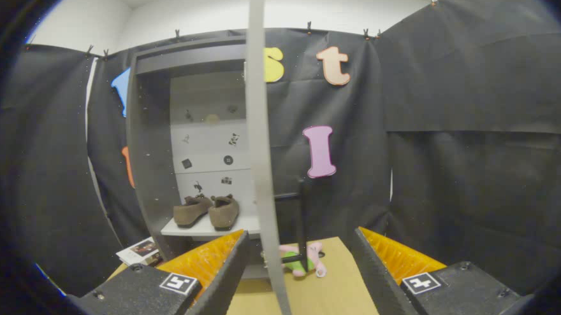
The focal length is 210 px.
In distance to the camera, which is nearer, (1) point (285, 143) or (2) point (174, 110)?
(2) point (174, 110)

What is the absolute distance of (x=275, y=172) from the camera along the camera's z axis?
107.2 centimetres

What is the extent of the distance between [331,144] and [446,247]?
90.9cm

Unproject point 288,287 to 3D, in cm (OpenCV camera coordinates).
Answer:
(1.7, 58.6, 64.8)

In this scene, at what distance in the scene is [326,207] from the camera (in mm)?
1115

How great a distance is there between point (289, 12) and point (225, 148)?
3.610 feet

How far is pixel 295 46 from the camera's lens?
40.55 inches

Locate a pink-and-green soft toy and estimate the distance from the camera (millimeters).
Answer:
(313, 252), 863 millimeters

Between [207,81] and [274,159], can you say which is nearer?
[207,81]

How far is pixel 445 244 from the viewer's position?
661 millimetres

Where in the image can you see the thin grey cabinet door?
(261, 143)

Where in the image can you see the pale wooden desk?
(323, 308)

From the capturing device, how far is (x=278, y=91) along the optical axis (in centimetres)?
104.3

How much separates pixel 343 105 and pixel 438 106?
515 mm

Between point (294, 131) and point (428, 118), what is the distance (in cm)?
68.5

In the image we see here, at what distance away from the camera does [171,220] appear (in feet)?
2.141

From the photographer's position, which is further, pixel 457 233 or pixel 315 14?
pixel 315 14

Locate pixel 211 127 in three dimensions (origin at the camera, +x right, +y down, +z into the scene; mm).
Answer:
(-276, -134, 777)

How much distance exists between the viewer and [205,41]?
48.3 centimetres

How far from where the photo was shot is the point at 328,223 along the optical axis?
1127mm
